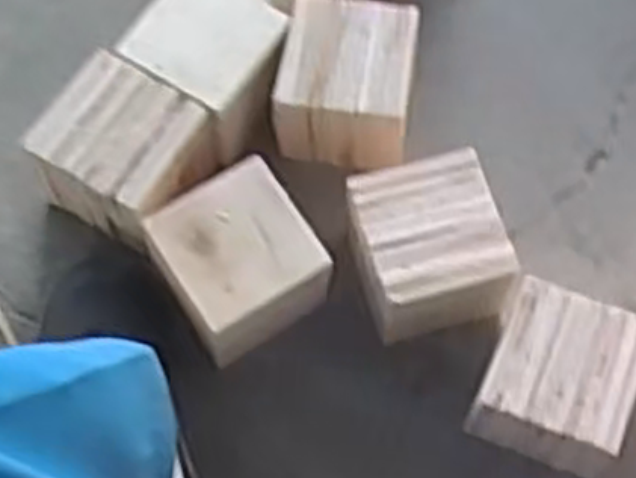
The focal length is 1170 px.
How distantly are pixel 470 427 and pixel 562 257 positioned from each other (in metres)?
0.16

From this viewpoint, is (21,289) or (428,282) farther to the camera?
(21,289)

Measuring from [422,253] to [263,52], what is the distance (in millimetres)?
192

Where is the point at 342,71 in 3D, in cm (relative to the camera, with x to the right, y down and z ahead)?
(1.7, -12.0, 83.6)

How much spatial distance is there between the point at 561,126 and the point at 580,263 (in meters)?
0.12

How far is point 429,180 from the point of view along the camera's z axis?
0.80 metres

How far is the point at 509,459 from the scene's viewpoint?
801mm

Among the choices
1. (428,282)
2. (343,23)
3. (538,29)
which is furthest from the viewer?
(538,29)

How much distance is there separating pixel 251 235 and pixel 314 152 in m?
0.14

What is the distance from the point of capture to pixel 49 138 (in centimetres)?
82.0

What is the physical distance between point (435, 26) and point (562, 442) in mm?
367

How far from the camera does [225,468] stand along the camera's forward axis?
0.82 m

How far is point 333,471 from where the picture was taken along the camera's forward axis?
2.694 feet

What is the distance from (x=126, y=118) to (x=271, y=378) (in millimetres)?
211

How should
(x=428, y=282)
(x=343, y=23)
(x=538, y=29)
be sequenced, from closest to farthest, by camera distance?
(x=428, y=282) → (x=343, y=23) → (x=538, y=29)

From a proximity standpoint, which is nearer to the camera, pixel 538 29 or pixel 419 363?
pixel 419 363

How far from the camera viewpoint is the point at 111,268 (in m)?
0.86

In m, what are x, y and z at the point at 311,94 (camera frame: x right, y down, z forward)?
(-0.004, -0.103, 0.832)

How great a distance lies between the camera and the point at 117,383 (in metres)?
0.63

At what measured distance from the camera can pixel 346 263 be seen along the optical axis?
849mm

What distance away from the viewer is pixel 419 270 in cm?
77.4

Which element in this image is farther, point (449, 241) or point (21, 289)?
point (21, 289)

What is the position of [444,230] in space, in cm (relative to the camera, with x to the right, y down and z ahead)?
(8.6, -0.6, 78.5)
